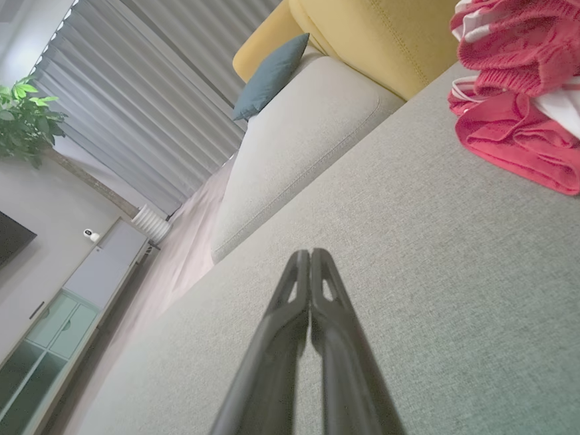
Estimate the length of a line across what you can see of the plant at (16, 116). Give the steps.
True size: about 67.8 cm
Opposite edges: (10, 85), (25, 162)
Apparent size = sqrt((25 - 10)^2 + (162 - 85)^2) = 78 px
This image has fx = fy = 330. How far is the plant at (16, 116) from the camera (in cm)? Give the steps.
Distance from the camera = focal length * true size / apparent size = 330 * 67.8 / 78 = 286.8 cm
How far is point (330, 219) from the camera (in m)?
0.347
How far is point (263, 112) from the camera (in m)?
1.481
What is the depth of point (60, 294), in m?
2.257
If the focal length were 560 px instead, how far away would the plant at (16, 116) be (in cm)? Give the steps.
Distance from the camera = focal length * true size / apparent size = 560 * 67.8 / 78 = 486.8 cm
